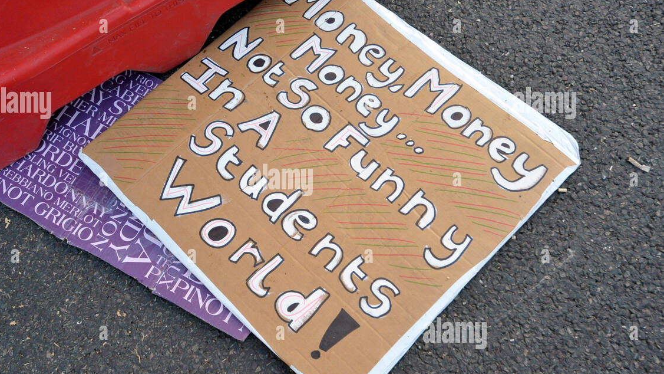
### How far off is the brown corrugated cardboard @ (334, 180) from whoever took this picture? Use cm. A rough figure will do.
About 97 cm.

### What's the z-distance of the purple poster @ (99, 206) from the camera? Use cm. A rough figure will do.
About 99 cm.

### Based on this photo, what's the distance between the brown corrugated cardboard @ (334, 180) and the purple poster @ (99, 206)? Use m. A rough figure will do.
The distance is about 0.32 m.

